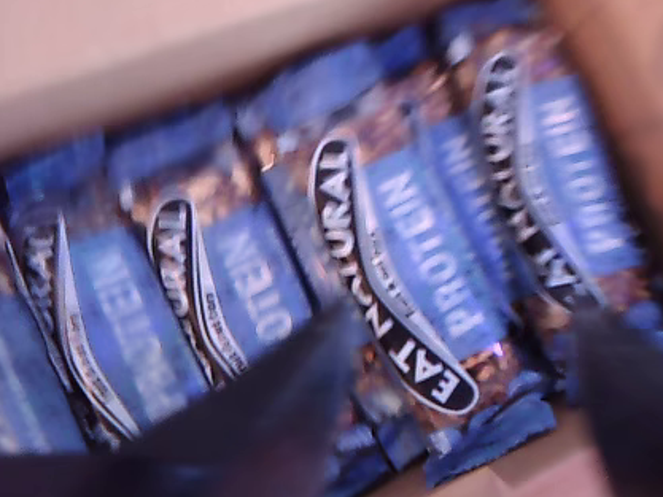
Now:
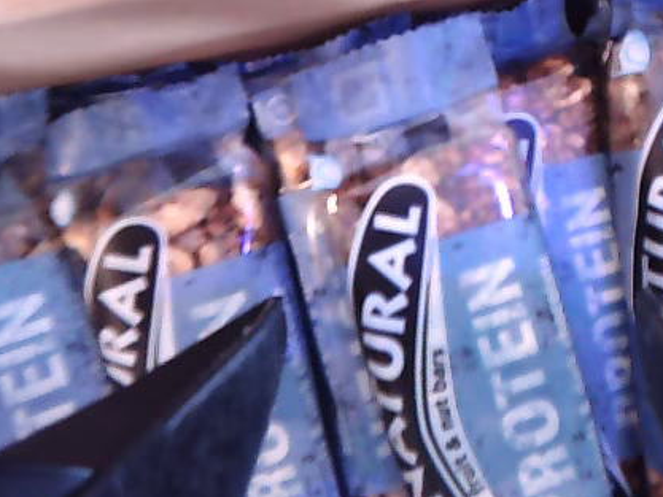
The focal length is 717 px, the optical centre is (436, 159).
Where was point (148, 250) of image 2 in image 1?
[184, 214]
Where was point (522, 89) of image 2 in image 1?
[403, 85]
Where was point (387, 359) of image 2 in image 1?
[342, 243]
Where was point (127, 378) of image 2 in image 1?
[182, 297]
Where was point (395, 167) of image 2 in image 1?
[327, 133]
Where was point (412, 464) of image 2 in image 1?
[369, 305]
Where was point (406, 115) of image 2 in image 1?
[329, 105]
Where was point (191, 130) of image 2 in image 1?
[198, 144]
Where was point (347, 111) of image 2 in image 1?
[293, 110]
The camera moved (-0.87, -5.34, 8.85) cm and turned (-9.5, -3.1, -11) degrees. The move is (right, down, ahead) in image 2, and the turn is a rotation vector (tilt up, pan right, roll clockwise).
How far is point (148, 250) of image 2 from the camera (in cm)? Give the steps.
Same point in image 1: (184, 214)
Lens distortion: small
Corrected for the turn = (184, 214) rotated by (9.5, 3.1, 11) degrees = (231, 51)
Shift in y = 51 − 250 = -199 px
Pixels from centre = 51 − 159 = -108 px
Depth = (focal length × move down − pixels from centre × move ahead) ÷ shift = (717 × (-5.34) − (-108) × 8.85) ÷ (-199) = (-3828.78 − (-955.8)) ÷ (-199) = -2872.98 ÷ (-199) = 14.4 cm
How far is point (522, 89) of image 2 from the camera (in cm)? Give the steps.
Same point in image 1: (403, 85)
Lens distortion: small
Corrected for the turn = (403, 85) rotated by (9.5, 3.1, 11) degrees = (468, -39)
Shift in y = -39 − 89 = -128 px
Pixels from centre = -39 − 159 = -198 px
Depth = (focal length × move down − pixels from centre × move ahead) ÷ shift = (717 × (-5.34) − (-198) × 8.85) ÷ (-128) = (-3828.78 − (-1752.3)) ÷ (-128) = -2076.48 ÷ (-128) = 16.2 cm
